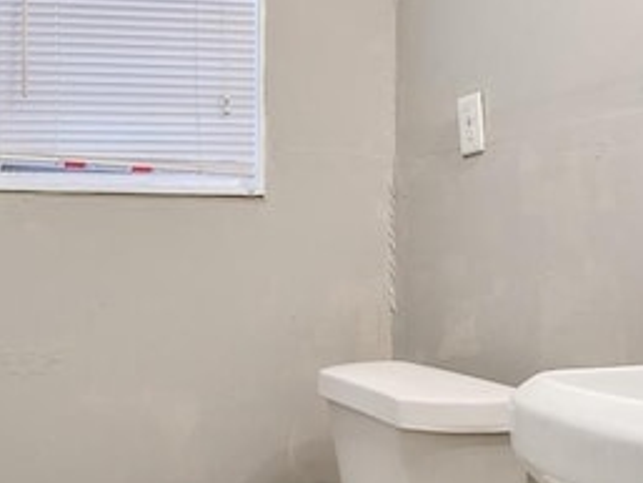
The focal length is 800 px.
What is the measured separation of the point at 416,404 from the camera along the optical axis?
1189 millimetres

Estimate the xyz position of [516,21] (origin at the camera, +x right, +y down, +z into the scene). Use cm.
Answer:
(31, -37, 143)

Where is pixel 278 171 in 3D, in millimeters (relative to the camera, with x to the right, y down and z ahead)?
(-94, -144, 1664)

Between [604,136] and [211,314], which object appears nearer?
[604,136]

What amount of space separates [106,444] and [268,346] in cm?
38

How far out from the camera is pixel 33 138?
4.84ft

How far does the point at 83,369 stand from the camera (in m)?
1.51

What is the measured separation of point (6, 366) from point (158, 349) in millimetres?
300

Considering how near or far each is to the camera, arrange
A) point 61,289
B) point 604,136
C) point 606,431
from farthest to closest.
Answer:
1. point 61,289
2. point 604,136
3. point 606,431

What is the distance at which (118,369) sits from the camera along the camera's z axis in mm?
1536

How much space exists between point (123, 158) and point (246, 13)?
40 centimetres

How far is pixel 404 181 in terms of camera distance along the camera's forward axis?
173 centimetres

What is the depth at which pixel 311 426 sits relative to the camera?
1.69m

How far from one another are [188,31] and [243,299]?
55 cm

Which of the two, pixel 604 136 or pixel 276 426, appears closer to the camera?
pixel 604 136

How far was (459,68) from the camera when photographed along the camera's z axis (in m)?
1.57

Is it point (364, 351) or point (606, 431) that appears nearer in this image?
point (606, 431)

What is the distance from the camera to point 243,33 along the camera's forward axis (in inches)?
64.8

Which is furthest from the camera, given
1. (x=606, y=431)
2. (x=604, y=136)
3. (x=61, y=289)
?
(x=61, y=289)

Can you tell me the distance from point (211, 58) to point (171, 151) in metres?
0.21

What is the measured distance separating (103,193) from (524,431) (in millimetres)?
1010

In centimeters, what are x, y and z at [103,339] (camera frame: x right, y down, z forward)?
(-43, 19, 152)

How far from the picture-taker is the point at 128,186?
5.06ft
